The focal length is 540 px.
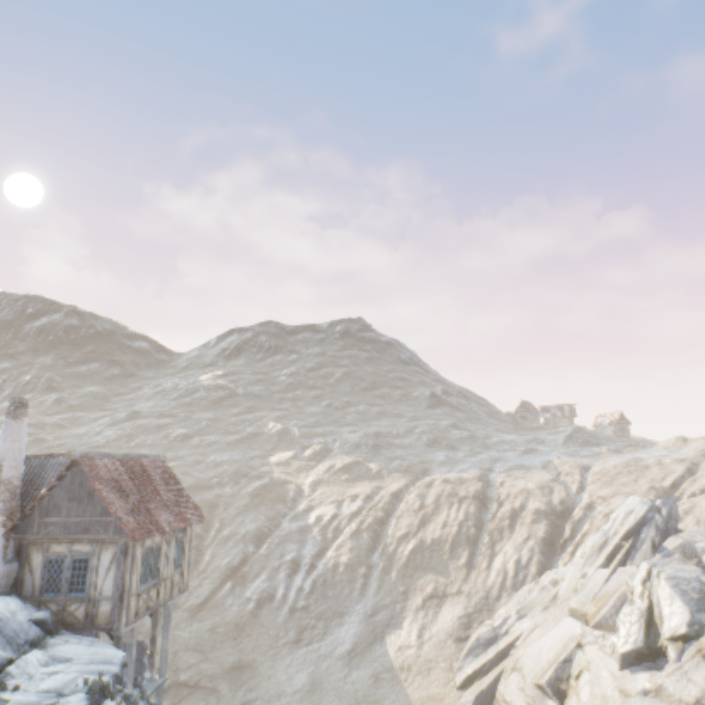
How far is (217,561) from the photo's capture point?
4927 cm

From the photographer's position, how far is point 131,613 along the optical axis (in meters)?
20.5

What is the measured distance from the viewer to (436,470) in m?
67.5

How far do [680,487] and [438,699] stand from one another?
3099cm

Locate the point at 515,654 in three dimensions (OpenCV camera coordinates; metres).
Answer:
(9.82, 18.01, 32.61)

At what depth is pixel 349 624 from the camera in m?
41.2

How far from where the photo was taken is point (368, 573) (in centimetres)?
4691

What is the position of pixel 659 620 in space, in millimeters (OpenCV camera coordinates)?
(14434, 12532, 25061)

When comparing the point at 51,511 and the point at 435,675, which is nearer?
the point at 51,511

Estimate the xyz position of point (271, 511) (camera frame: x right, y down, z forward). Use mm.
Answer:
(-8160, 16559, 58007)

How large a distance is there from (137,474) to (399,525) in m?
33.9

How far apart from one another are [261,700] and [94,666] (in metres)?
23.4

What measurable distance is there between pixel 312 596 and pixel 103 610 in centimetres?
2682

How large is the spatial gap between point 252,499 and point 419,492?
1798 centimetres

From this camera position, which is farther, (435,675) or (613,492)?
(613,492)

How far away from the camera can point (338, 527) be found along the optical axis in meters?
53.9

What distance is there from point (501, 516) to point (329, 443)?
3328 cm

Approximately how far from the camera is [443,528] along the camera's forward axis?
50.9 metres

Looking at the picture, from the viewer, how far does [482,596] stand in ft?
136

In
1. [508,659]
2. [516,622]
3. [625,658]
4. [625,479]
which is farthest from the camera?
[625,479]

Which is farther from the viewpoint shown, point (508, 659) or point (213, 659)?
point (213, 659)

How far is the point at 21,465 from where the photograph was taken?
21234 millimetres

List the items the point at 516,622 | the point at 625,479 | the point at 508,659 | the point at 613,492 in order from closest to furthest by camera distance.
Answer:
the point at 508,659, the point at 516,622, the point at 613,492, the point at 625,479
